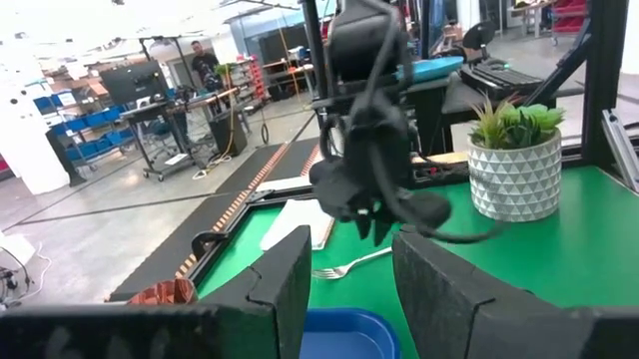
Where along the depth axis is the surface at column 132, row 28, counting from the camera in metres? about 5.42m
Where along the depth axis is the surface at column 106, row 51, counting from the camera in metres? about 5.34m
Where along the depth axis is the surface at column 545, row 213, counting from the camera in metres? about 0.53m
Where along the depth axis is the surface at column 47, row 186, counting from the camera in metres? about 5.19m
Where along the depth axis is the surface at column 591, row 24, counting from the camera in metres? about 0.56m
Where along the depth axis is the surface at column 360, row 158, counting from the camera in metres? about 0.28m
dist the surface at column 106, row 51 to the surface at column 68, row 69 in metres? about 0.64m
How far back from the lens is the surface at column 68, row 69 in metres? about 5.18m
